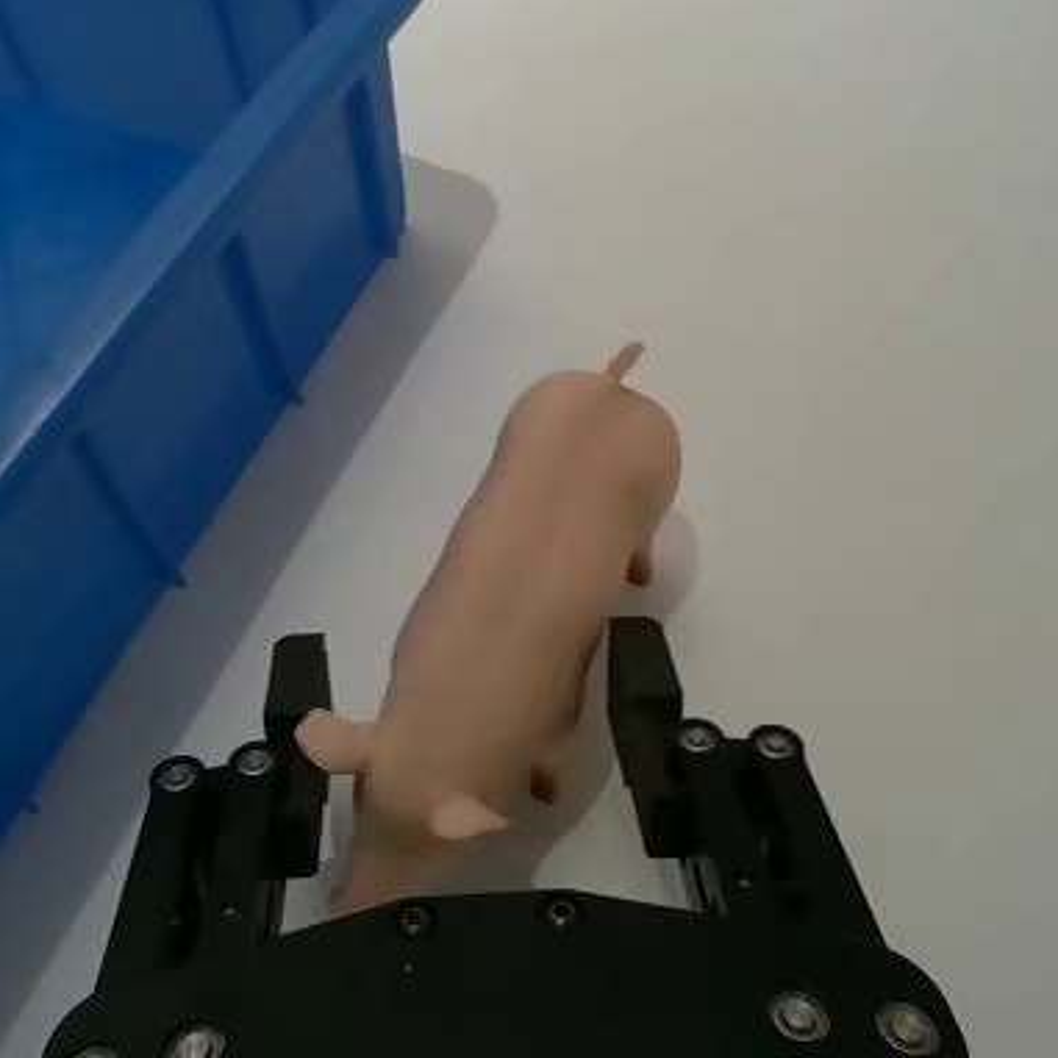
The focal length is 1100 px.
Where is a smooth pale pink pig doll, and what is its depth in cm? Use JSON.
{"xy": [531, 542], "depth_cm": 16.1}
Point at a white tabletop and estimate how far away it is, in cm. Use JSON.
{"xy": [998, 173], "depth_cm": 26.4}
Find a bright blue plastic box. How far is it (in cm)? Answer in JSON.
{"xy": [251, 256], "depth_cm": 19.7}
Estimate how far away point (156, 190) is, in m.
0.280
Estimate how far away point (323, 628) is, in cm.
20.8
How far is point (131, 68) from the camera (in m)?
0.272
